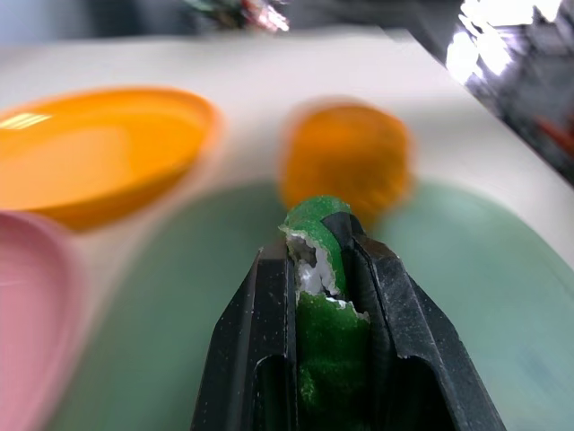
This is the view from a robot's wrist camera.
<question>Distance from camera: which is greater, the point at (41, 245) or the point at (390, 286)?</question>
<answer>In this photo, of the point at (41, 245) and the point at (390, 286), the more distant one is the point at (41, 245).</answer>
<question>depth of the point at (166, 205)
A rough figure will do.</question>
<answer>The distance between the lens and the point at (166, 205) is 22 centimetres.</answer>
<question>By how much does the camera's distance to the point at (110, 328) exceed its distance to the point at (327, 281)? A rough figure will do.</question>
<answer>Relative to the camera, the point at (110, 328) is deeper than the point at (327, 281) by 7 centimetres.</answer>
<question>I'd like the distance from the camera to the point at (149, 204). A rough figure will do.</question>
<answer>In camera coordinates, the point at (149, 204) has a depth of 23 centimetres.</answer>
